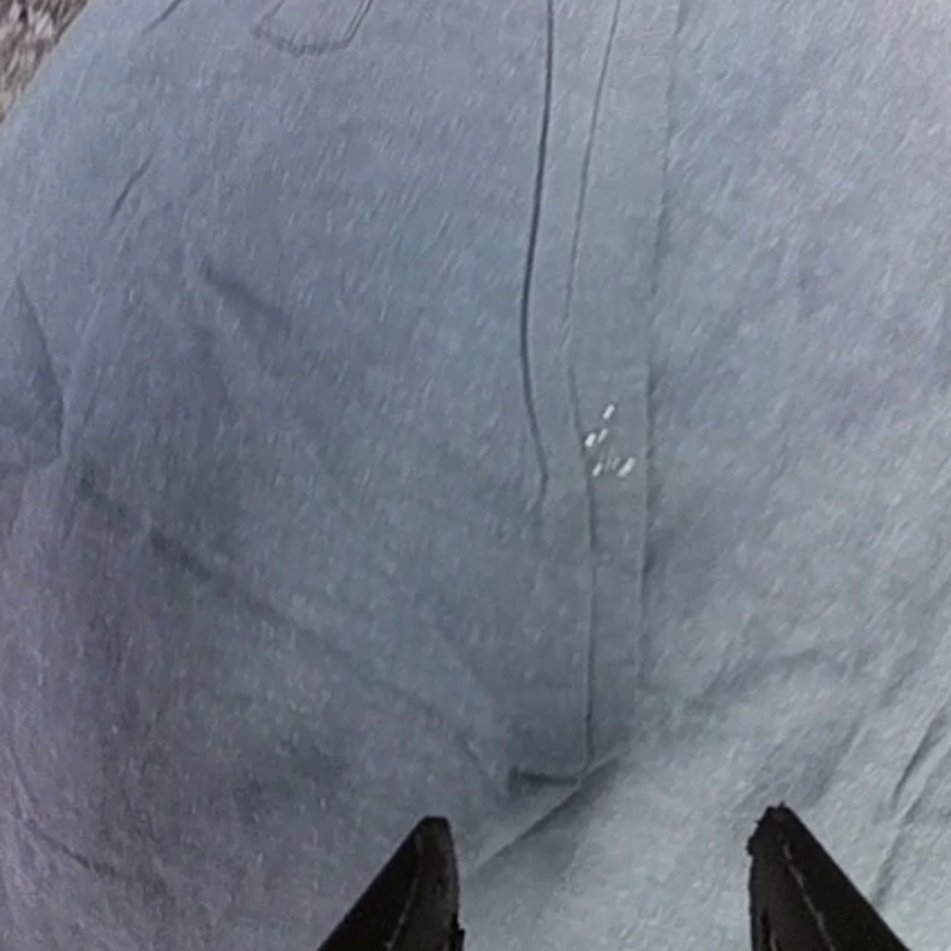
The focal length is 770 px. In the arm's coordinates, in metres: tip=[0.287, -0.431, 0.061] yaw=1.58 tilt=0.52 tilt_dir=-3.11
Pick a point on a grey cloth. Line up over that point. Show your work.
Grey cloth: pixel (586, 380)
Going straight down, the gripper lands at: (608, 754)
Gap right in the picture ≈ -0.003 m
Gap up in the picture ≈ 0.069 m
Picture right, in the arm's axes = (cos(yaw), sin(yaw)) = (cos(1.58), sin(1.58)) = (-0.009, 1.000)
Picture up, in the arm's axes = (-sin(yaw), cos(yaw)) = (-1.000, -0.009)
Move = gap right * picture right + gap up * picture up = -0.003 * (-0.009, 1.000) + 0.069 * (-1.000, -0.009) = (-0.069, -0.004) m
Target = tip + move = (0.287, -0.431) + (-0.069, -0.004) = (0.218, -0.435) m
Distance to move = sqrt((-0.069)^2 + (-0.004)^2) = 0.069 m
Lined up before moving (within 0.02 m)? 0.069 >= 0.02, so no
